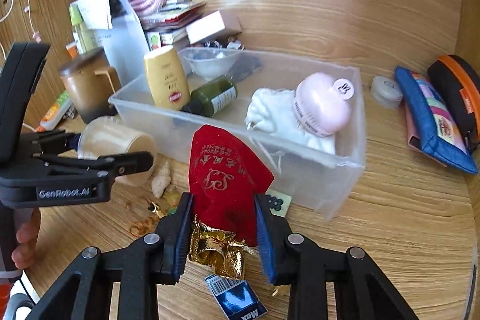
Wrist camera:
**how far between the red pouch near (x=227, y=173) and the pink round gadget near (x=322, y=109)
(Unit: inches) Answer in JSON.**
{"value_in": 4.5}

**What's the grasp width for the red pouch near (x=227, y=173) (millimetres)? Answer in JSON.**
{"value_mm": 43}

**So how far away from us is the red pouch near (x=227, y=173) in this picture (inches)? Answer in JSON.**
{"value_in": 4.3}

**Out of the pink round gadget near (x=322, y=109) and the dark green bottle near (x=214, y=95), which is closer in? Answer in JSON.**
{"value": "pink round gadget"}

